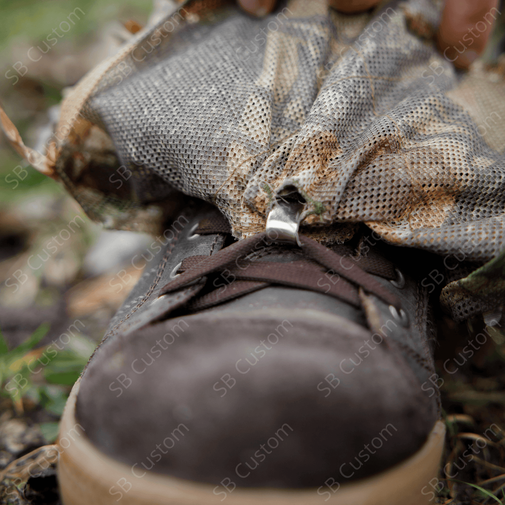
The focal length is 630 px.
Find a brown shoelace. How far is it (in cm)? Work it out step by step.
Pixel: (283, 272)
Endpoints: (166, 284), (394, 276)
Apparent span = sqrt((394 - 166)**2 + (284 - 276)**2) = 228 px
True span ~ 6.4 cm
Distance from the camera = focal length * true span / apparent span = 630 * 6.4 / 228 = 17.7 cm
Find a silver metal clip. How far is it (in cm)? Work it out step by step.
Pixel: (284, 222)
Endpoints: (282, 243), (286, 201)
Apparent span = sqrt((286 - 282)**2 + (243 - 201)**2) = 42 px
True span ~ 1.2 cm
Distance from the camera = focal length * true span / apparent span = 630 * 1.2 / 42 = 18.0 cm
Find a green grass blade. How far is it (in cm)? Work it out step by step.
Pixel: (32, 340)
Endpoints: (13, 354), (50, 324)
Apparent span = sqrt((50 - 13)**2 + (354 - 324)**2) = 48 px
True span ~ 2.0 cm
Distance from the camera = focal length * true span / apparent span = 630 * 2.0 / 48 = 26.2 cm
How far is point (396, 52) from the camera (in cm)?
22.0
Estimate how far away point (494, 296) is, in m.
0.181
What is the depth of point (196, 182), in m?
0.198
